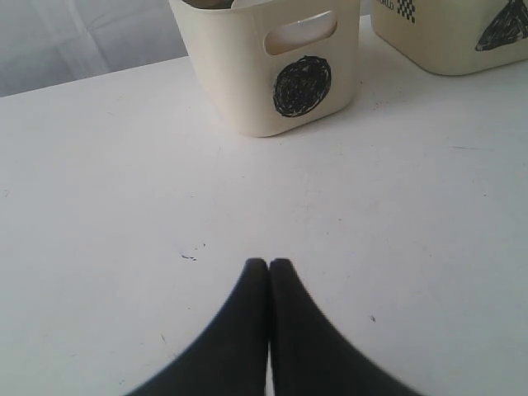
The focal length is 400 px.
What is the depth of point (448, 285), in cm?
27.1
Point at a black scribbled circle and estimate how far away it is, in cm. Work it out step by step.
Location: (303, 84)
Opposite edges: (274, 102), (330, 71)
Apparent size = √((330 − 274)² + (102 − 71)²) = 64 px
True size ≈ 6.8 cm
Depth = focal length × true size / apparent size = 400 × 6.8 / 64 = 42.5 cm
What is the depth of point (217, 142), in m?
0.463
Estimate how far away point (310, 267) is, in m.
0.301
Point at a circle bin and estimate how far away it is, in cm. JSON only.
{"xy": [272, 86], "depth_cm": 40.7}
